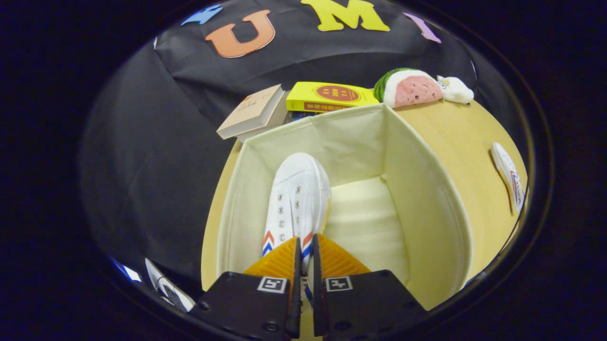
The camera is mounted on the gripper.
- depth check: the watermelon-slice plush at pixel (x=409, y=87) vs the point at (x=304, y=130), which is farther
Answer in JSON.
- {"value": "watermelon-slice plush at pixel (x=409, y=87)"}
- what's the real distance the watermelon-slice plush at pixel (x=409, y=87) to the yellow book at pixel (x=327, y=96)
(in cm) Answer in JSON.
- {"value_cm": 26.3}
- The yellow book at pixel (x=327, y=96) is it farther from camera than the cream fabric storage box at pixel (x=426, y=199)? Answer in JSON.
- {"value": true}
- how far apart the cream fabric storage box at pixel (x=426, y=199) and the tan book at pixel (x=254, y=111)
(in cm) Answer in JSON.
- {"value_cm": 42.2}
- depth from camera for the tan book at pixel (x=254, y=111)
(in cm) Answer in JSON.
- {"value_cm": 36.2}
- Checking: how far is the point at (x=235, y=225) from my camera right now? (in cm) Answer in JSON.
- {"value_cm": 12.9}
